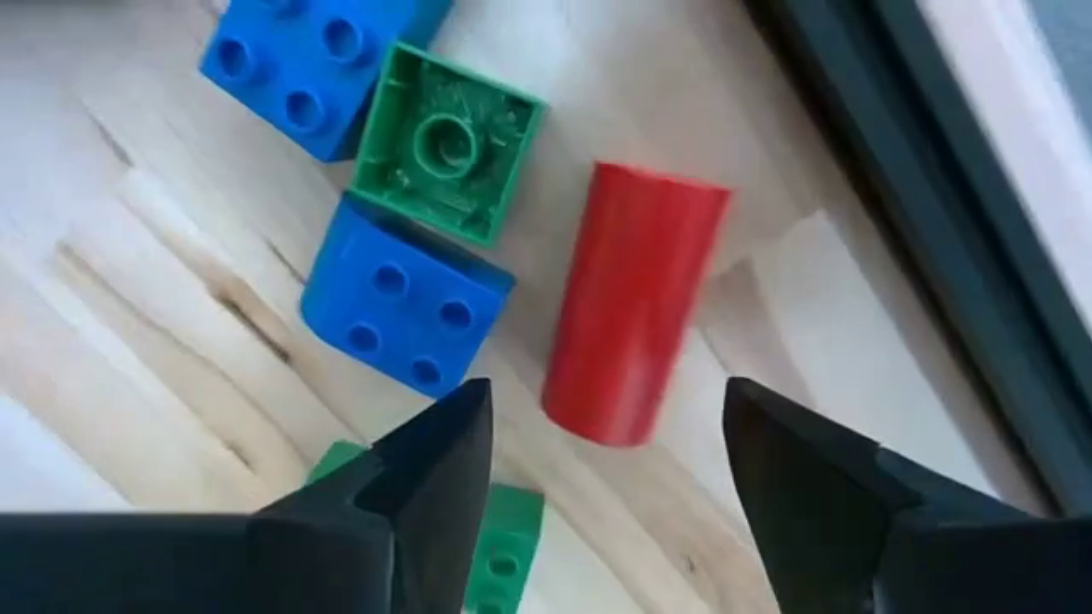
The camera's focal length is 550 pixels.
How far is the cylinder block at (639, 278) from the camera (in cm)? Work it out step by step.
Actual size ≈ 6.0 cm
Edge pixels: (599, 444), (664, 177)
Apparent size = √((664 − 599)² + (444 − 177)²) = 275 px
Depth = focal length × actual size / apparent size = 550 × 6.0 / 275 = 12.0 cm
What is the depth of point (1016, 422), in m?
0.13
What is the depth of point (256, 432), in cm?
16.1
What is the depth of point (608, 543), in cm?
16.3
